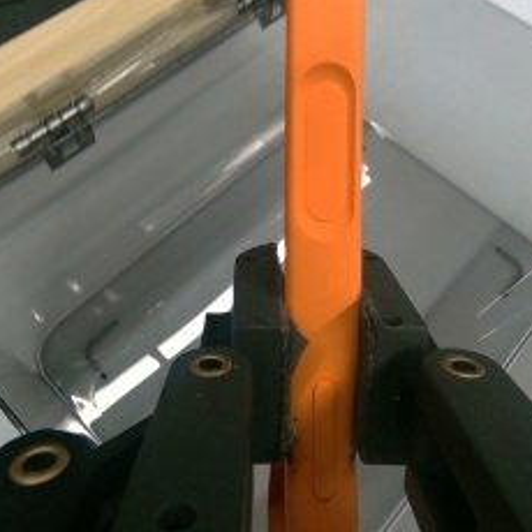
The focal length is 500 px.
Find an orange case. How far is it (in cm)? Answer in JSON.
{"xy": [322, 172], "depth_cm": 8.2}
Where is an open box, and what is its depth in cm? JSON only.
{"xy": [514, 151], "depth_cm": 24.4}
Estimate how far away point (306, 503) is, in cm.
8.6
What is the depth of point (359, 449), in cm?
8.4
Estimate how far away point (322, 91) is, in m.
0.081
